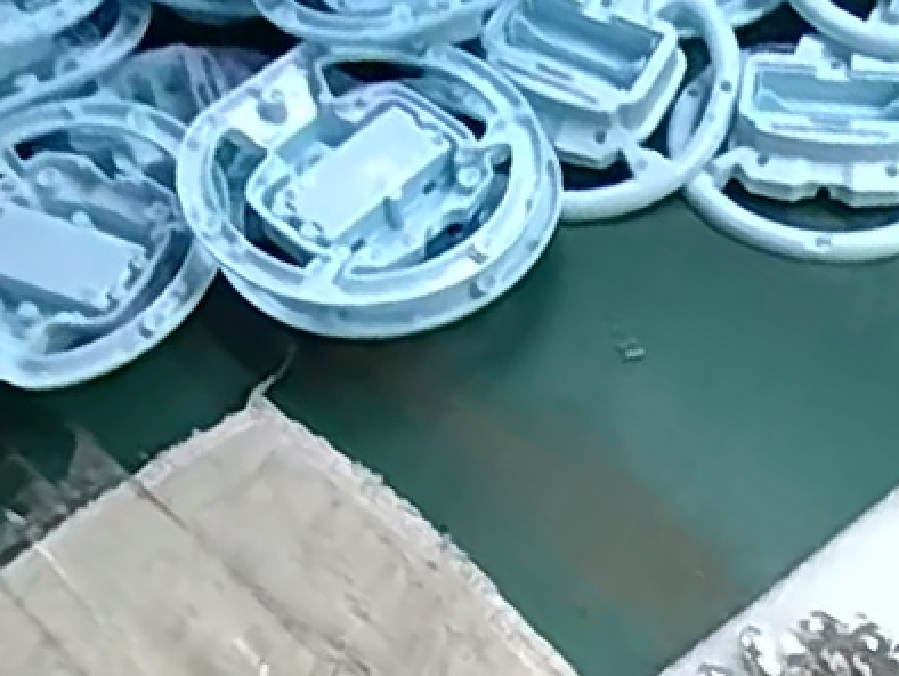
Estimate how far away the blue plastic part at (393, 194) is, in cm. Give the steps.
Opposite edges: (175, 187), (562, 187)
True size ≈ 11.6 cm
Size in pixels = 562 − 175 = 387 px
Focal length ≈ 1370 px
Depth = focal length × true size ÷ size in pixels = 1370 × 11.6 ÷ 387 = 41.1 cm
